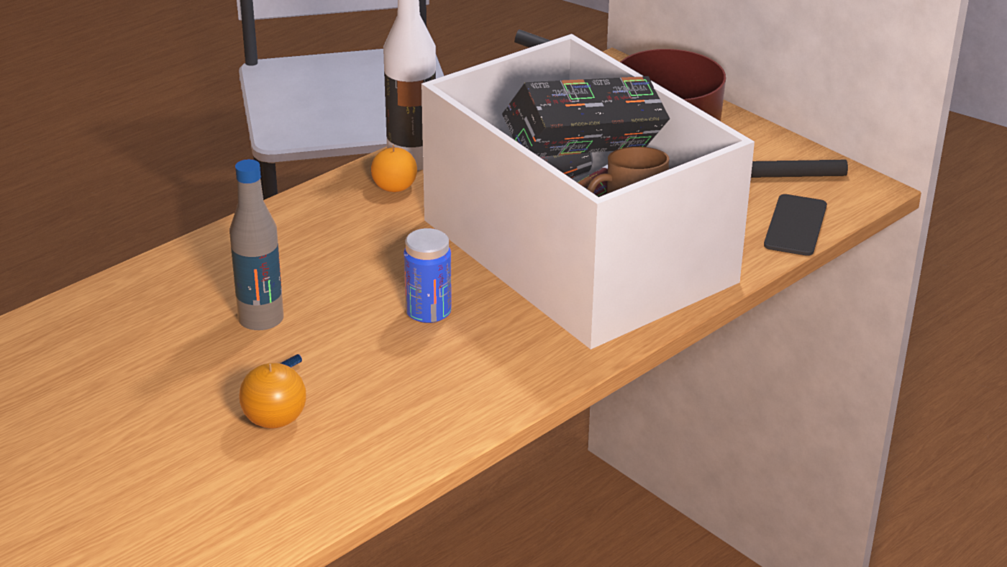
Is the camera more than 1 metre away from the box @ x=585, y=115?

Yes.

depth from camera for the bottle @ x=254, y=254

2.16 metres.

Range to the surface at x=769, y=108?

2.69 metres.

